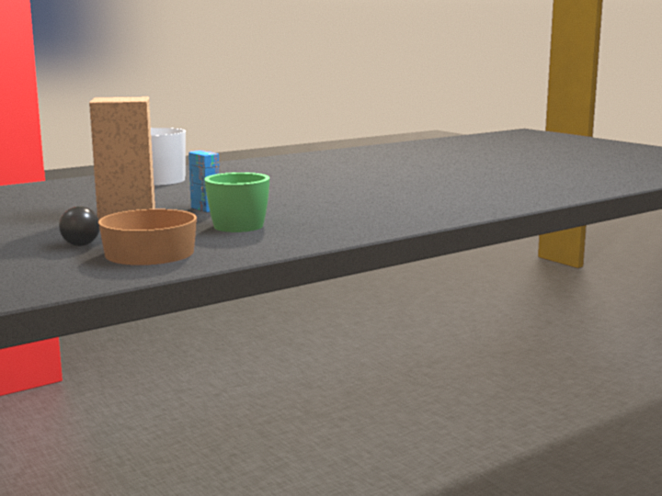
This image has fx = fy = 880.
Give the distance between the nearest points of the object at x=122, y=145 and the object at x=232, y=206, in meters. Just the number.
0.070

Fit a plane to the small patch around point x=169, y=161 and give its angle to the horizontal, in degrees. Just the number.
87

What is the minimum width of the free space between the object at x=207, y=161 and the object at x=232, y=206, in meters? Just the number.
0.048

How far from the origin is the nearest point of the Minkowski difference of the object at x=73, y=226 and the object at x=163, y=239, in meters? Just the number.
0.017

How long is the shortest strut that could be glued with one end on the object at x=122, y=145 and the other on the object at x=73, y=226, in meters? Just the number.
0.084

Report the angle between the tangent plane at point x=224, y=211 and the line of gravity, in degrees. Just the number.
10

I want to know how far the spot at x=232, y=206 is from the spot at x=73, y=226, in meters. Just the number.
0.163

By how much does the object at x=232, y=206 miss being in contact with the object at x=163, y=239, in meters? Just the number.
0.055

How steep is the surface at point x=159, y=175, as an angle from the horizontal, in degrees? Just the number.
86

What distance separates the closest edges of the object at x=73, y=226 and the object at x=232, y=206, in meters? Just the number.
0.118

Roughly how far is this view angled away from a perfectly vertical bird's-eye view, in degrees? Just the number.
75

